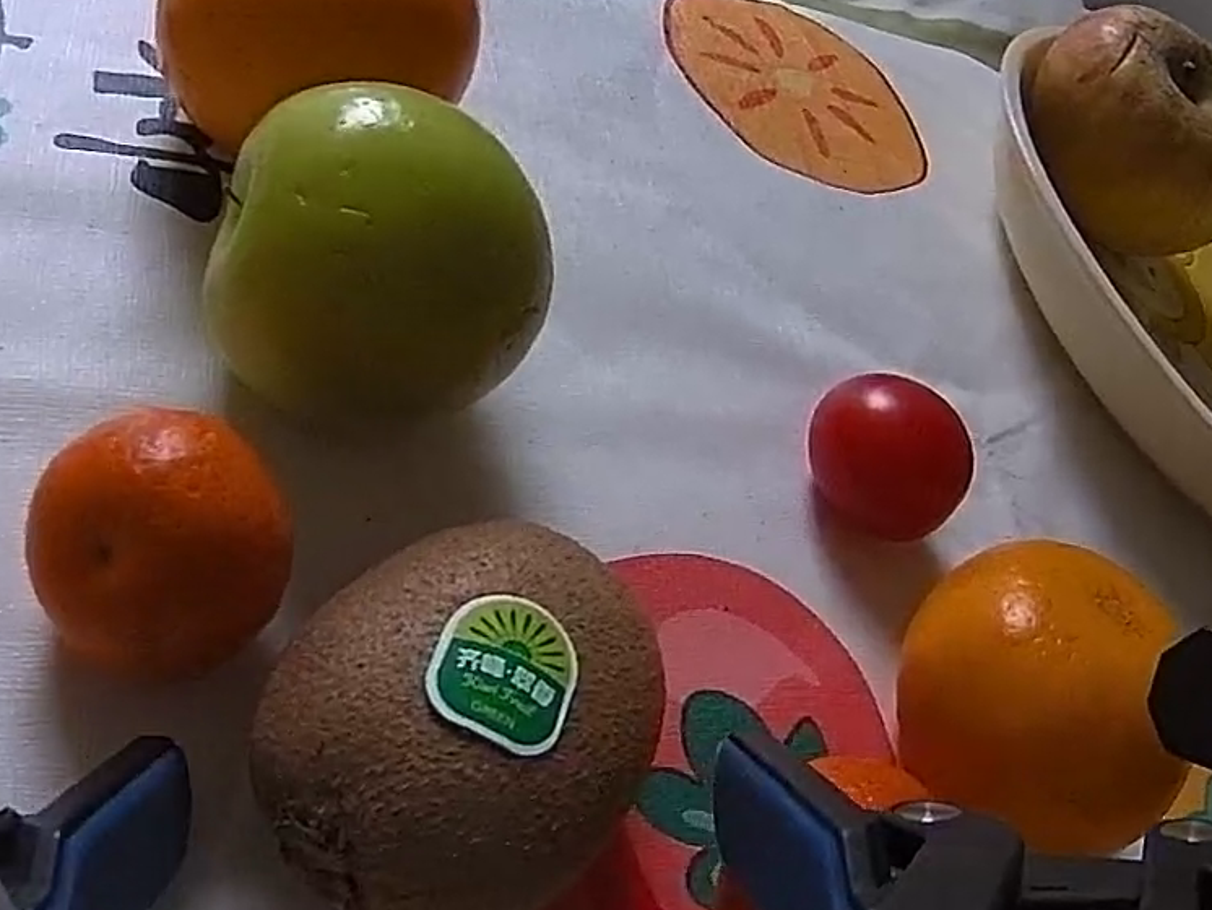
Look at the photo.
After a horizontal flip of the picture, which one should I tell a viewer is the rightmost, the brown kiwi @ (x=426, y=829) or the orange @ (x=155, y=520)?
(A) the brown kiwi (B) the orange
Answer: (B)
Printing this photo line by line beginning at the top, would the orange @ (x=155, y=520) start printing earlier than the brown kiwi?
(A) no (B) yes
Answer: (B)
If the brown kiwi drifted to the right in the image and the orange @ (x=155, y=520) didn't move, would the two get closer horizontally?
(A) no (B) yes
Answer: (A)
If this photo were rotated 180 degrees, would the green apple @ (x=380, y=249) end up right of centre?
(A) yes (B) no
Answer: (A)
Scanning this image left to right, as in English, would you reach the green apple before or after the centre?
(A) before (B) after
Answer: (A)
